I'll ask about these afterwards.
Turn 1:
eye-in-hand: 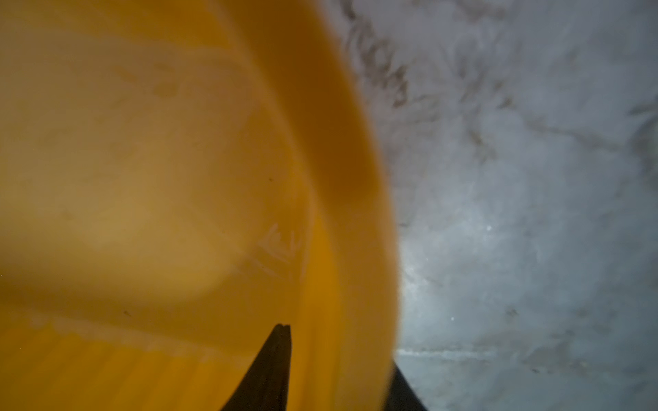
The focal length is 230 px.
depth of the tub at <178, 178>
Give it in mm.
89
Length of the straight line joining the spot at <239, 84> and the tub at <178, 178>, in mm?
42
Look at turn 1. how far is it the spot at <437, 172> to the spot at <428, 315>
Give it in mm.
64
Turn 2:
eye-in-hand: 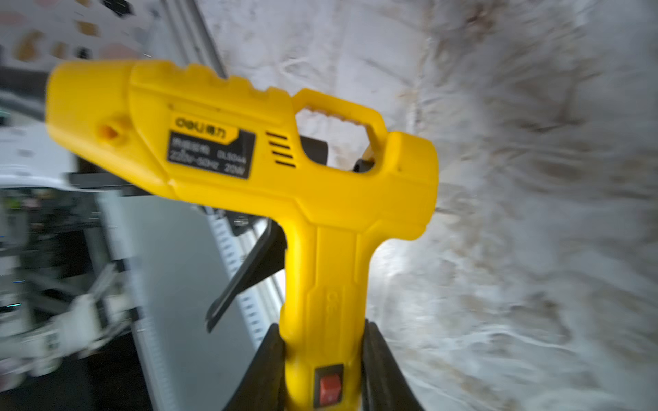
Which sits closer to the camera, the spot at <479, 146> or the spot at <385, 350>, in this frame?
spot at <385, 350>
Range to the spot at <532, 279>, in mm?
163
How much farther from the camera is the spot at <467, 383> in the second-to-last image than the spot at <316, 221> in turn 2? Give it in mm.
55
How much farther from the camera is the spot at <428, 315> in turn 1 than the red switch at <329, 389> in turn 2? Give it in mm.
35
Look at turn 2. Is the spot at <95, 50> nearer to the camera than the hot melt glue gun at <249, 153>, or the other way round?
hot melt glue gun at <249, 153>
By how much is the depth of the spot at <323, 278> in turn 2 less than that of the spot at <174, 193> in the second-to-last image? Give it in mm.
24
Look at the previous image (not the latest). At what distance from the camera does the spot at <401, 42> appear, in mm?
69
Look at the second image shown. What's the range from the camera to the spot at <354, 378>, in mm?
74
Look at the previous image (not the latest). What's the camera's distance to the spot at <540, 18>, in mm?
64
